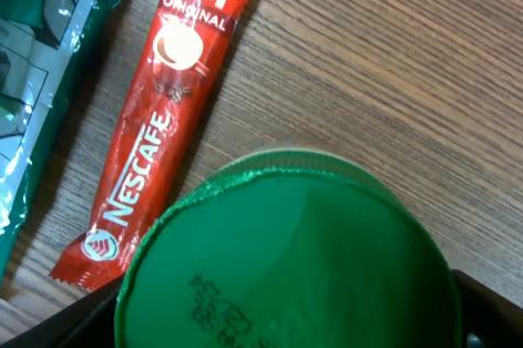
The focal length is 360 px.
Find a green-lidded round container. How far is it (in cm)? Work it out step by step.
Position in the image: (290, 266)
Opposite edges: (137, 252), (439, 252)
Size in pixels = 439 − 137 = 302 px
True size ≈ 5.8 cm
Distance from the camera = focal length × true size / size in pixels = 360 × 5.8 / 302 = 6.9 cm
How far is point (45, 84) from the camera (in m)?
0.134
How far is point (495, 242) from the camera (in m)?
0.148
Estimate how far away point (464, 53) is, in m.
0.141
